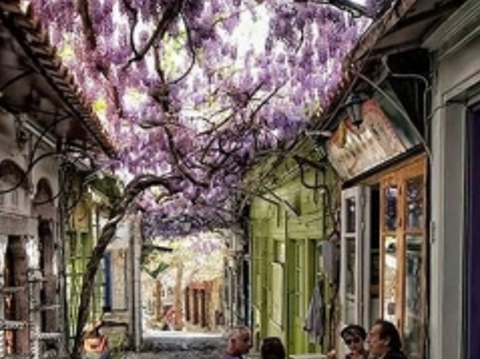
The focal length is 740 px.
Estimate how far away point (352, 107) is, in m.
6.164
